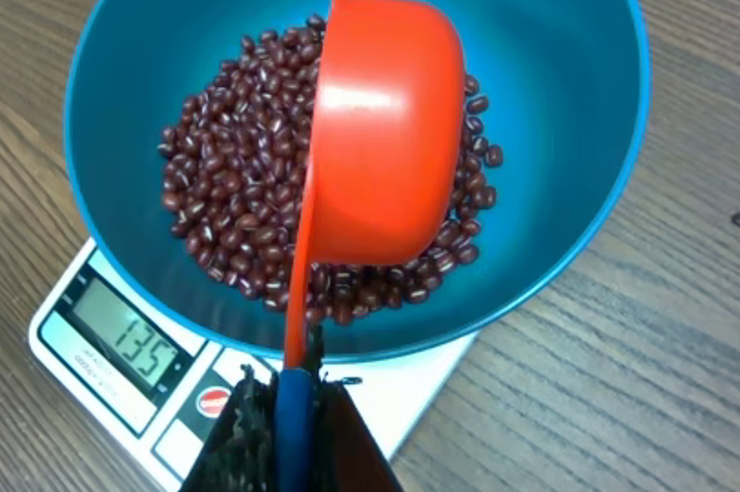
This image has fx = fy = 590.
To pick up the display near 144,350, how wide is it across?
19 millimetres
Tell me the distance from the camera to the display near 144,350.
243 millimetres
